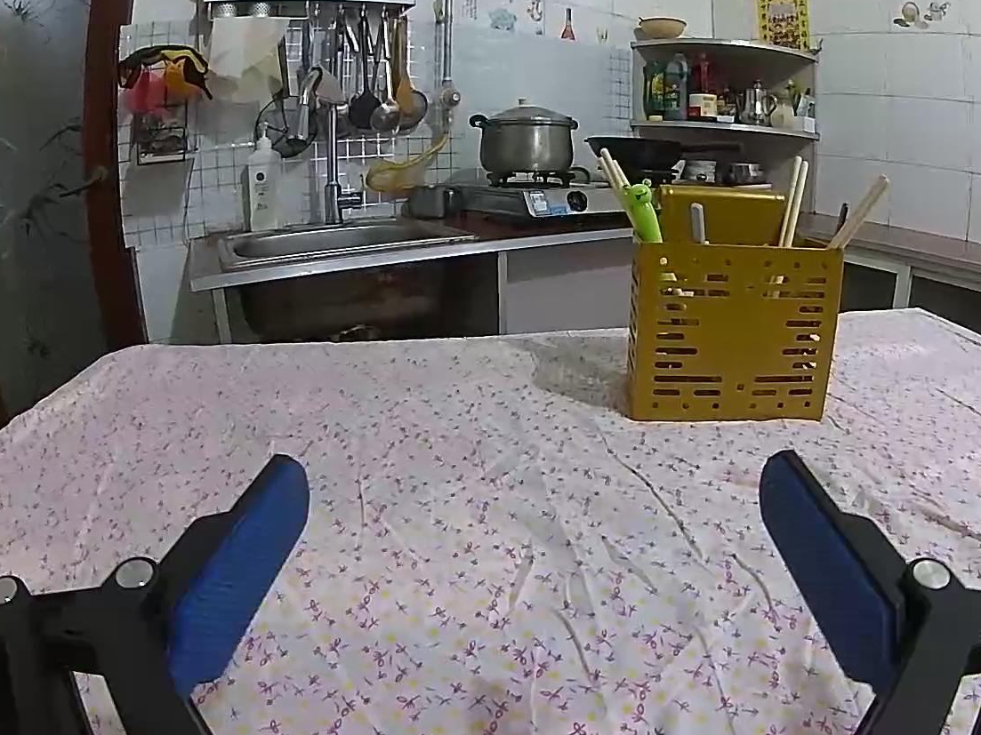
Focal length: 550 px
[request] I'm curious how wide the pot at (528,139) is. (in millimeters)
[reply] 236
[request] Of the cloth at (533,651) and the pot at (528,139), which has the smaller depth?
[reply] cloth
